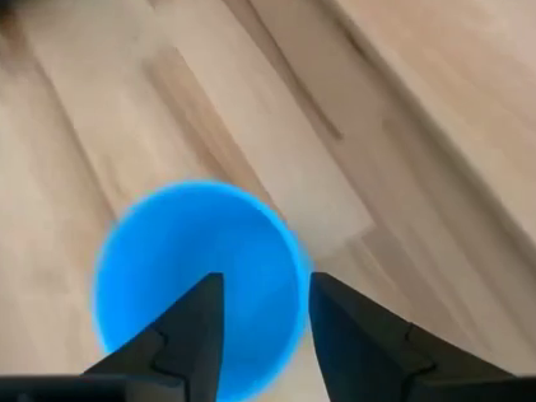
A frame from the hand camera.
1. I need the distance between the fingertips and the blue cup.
0.104 m
